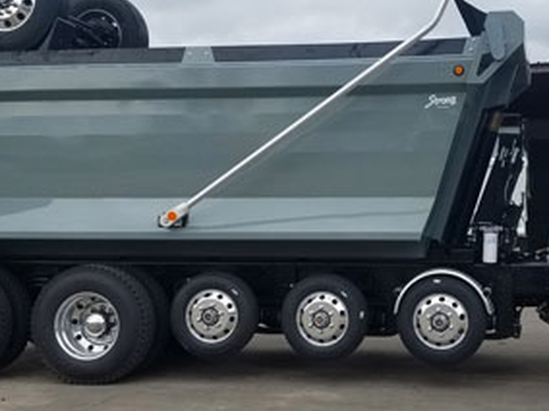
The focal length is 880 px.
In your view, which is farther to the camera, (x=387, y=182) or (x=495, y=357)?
(x=495, y=357)

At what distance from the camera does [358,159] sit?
7.10 m

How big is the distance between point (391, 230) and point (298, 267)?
1.00 metres

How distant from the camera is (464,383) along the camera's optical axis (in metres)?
7.36

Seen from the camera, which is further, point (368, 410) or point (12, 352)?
point (12, 352)

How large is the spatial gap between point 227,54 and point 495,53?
2205mm

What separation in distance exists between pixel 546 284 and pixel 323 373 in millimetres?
2221

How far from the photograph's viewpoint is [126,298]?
7521 mm

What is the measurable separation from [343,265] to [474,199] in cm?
123

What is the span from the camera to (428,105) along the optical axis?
6.92 metres

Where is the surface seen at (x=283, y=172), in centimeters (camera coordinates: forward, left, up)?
(728, -8, 27)

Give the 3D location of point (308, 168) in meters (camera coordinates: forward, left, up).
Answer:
(7.23, -0.28, 0.30)

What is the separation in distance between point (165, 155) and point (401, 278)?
222cm

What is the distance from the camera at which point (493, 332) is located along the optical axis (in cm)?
699

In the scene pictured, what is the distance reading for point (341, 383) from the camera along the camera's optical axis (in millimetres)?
7508

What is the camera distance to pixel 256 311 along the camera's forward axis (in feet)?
24.2

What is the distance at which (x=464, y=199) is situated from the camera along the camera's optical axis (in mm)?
7140

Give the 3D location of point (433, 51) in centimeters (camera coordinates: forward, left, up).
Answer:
(699, -127, 124)

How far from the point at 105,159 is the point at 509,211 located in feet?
11.3

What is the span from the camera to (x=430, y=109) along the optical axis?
22.7 ft

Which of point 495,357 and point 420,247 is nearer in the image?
point 420,247
